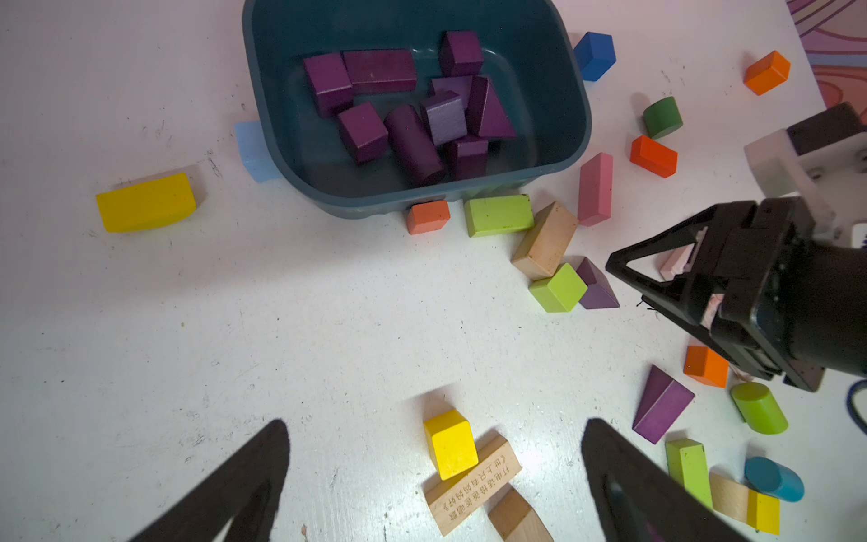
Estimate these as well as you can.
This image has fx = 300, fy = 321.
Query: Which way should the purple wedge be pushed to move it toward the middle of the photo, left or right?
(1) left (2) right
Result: (1)
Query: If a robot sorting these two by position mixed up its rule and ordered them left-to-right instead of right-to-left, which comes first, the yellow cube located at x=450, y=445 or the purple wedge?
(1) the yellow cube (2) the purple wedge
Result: (1)
